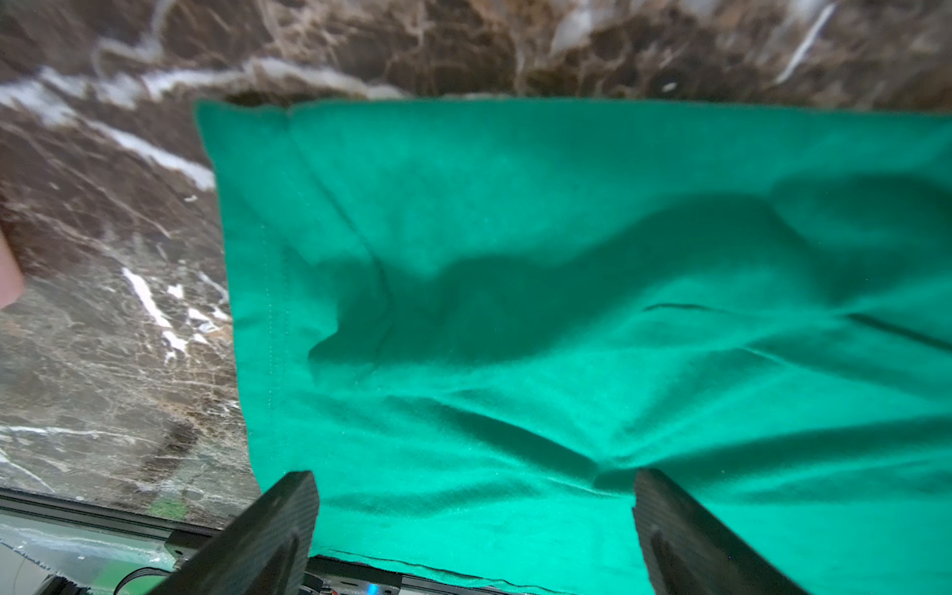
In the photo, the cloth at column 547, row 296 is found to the right of the gripper.
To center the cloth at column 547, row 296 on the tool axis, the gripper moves 0.022 metres to the right and 0.044 metres up.
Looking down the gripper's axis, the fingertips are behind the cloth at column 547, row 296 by 0.027 metres.
